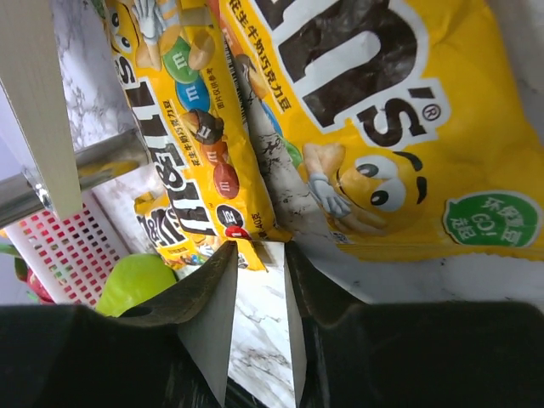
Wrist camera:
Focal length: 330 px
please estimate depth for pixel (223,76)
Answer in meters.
Roughly 0.109 m.

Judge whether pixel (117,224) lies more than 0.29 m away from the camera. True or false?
True.

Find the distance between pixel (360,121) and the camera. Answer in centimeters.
Roughly 6.8 cm.

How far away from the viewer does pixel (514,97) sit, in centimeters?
Roughly 5.4 cm.

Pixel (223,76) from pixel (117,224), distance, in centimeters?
Roughly 39.9 cm.

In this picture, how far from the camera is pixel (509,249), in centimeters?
Roughly 6.5 cm.

